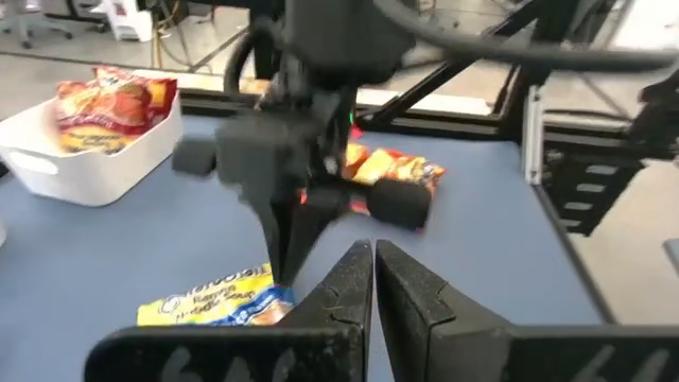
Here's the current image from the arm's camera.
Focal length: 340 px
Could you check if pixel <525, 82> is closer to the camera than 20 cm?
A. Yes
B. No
B

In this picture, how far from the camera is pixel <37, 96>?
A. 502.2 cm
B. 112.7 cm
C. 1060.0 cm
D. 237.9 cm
D

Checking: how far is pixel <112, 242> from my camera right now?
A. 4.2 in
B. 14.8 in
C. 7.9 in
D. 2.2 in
B

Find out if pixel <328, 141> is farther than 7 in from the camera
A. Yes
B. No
A

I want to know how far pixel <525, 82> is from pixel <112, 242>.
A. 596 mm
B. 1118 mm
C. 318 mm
A

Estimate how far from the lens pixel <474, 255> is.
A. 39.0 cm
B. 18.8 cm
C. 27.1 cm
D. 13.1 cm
A

